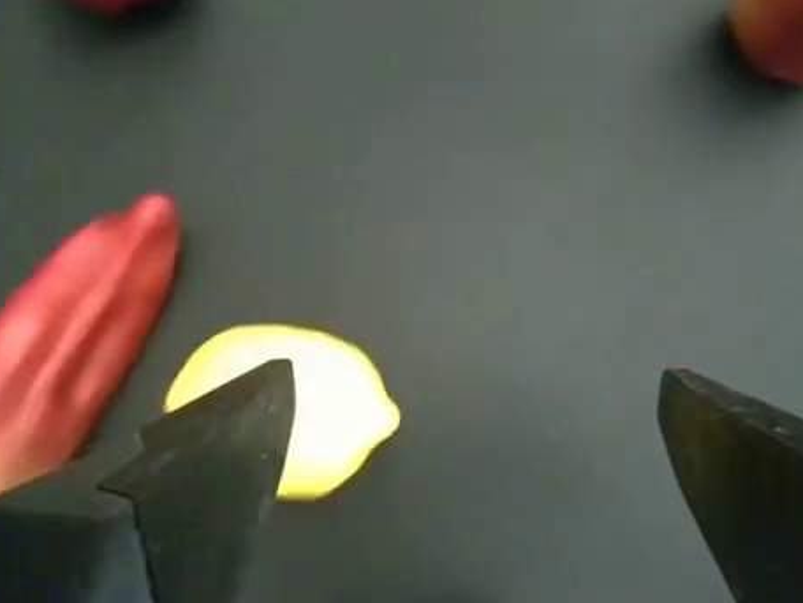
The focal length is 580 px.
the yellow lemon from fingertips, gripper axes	Left 37 mm; down 43 mm; forward 57 mm
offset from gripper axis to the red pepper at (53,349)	Left 136 mm; down 30 mm
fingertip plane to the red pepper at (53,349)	73 mm
